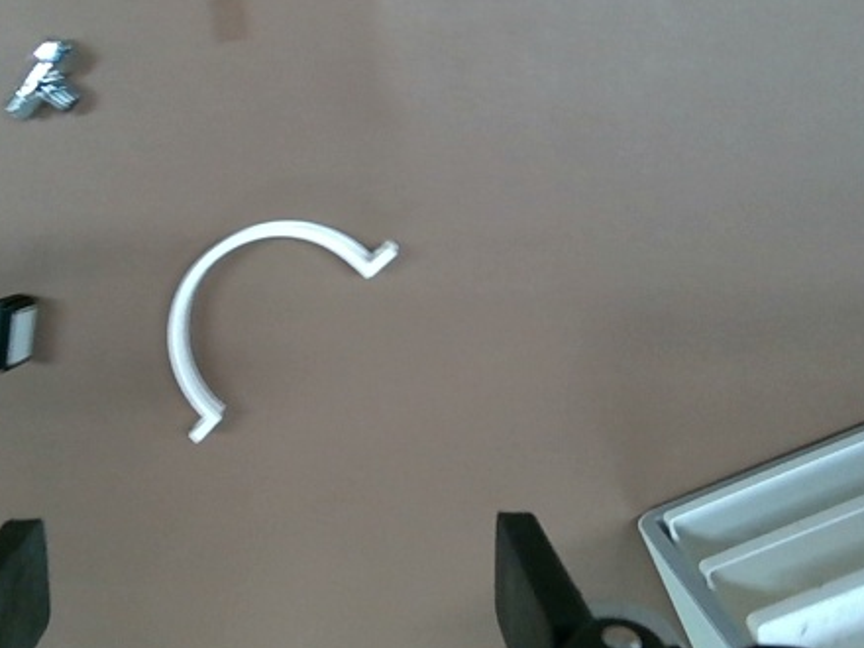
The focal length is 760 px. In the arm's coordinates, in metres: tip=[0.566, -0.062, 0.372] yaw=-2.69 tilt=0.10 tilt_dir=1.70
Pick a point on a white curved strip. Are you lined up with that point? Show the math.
White curved strip: pixel (340, 244)
Spot straight below the gripper: (324, 238)
Error right in the image: about 0.012 m
Error up in the image: about -0.003 m
Image right, in the arm's axes = (cos(yaw), sin(yaw)) = (cos(-2.69), sin(-2.69)) = (-0.900, -0.436)
Image up, in the arm's axes = (-sin(yaw), cos(yaw)) = (0.436, -0.900)
Move = error right * image right + error up * image up = 0.012 * (-0.900, -0.436) + (-0.003) * (0.436, -0.900) = (-0.012, -0.003) m
Target = tip + move = (0.566, -0.062) + (-0.012, -0.003) = (0.554, -0.065) m
Length of the move = sqrt((-0.012)^2 + (-0.003)^2) = 0.012 m
Lined up (within 0.02 m)? 0.012 < 0.02, so yes
